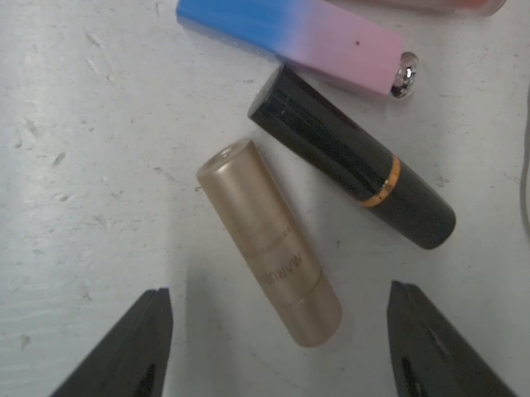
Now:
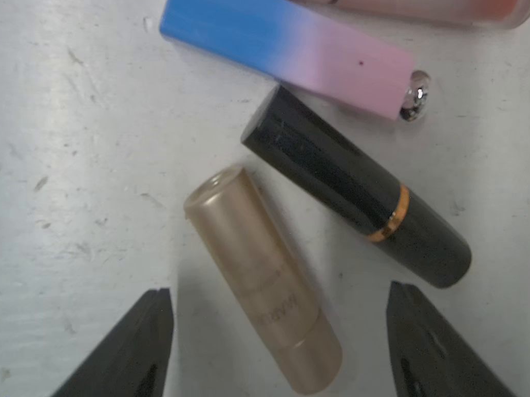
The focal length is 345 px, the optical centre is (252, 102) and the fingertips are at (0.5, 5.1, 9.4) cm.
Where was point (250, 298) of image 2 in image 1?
[258, 258]
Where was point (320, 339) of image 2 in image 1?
[321, 298]
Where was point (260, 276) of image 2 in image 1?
[267, 238]
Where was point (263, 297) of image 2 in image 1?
[270, 257]
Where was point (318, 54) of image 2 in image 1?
[320, 36]
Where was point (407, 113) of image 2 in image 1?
[397, 91]
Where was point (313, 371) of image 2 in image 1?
[314, 326]
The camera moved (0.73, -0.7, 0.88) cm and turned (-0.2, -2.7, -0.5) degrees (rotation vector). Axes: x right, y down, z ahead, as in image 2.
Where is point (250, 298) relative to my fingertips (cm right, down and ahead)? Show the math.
Match in image 1: (258, 258)
Lens distortion: small
With the camera's turn undone = (258, 258) rotated by (0.2, 2.7, 0.5) degrees = (273, 257)
Disparity in y = 257 - 298 = -41 px
Pixels from centre = 257 - 102 = 155 px
Depth = (focal length * move down - pixels from centre * move ahead) / disparity = (345 * (-0.7) - 155 * 0.88) / (-41) = (-241.5 - 136.4) / (-41) = -377.9 / (-41) = 9.2 cm
Right of the camera ≈ -0.1 cm
Down from the camera ≈ 4.9 cm
Offset = (right, down, depth) - fingertips = (-0.1, 4.9, 9.2) - (0.5, 5.1, 9.4) = (-0.6, -0.2, -0.2) cm
If I closed now, would that point be between the fingertips? yes
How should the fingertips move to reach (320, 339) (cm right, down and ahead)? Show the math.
Match in image 1: (321, 298)
Lens distortion: small
With the camera's turn undone = (321, 298) rotated by (0.2, 2.7, 0.5) degrees = (336, 299)
Disparity in y = 299 - 339 = -40 px
Pixels from centre = 299 - 102 = 197 px
Depth = (focal length * move down - pixels from centre * move ahead) / disparity = (345 * (-0.7) - 197 * 0.88) / (-40) = (-241.5 - 173.36) / (-40) = -414.86 / (-40) = 10.4 cm
Right of the camera ≈ 2.0 cm
Down from the camera ≈ 6.7 cm
Offset = (right, down, depth) - fingertips = (2.0, 6.7, 10.4) - (0.5, 5.1, 9.4) = (1.5, 1.6, 1.0) cm
If I closed now, would that point be between the fingertips? maybe
